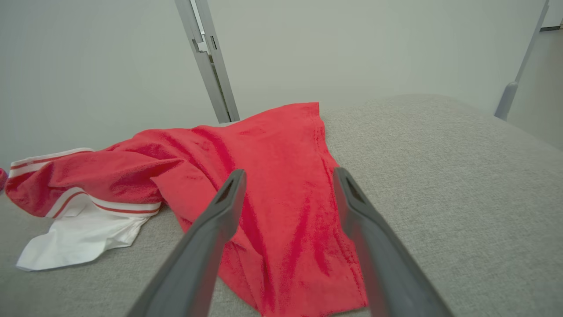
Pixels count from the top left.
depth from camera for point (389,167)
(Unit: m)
0.249 m
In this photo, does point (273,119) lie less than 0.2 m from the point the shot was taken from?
no
